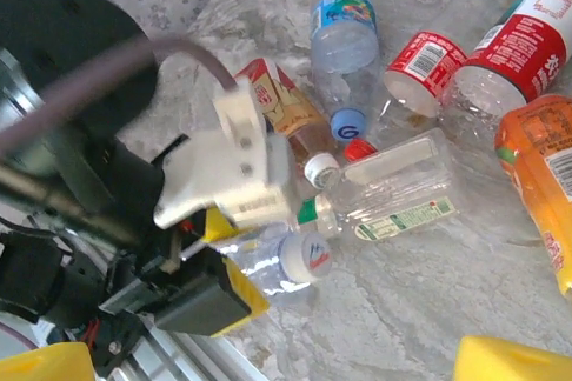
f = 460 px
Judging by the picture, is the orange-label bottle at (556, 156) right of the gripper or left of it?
right
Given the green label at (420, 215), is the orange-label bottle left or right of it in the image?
right
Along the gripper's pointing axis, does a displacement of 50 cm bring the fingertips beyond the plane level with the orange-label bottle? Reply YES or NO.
YES
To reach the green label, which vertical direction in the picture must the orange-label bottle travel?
down
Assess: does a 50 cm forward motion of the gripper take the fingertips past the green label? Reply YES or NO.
YES
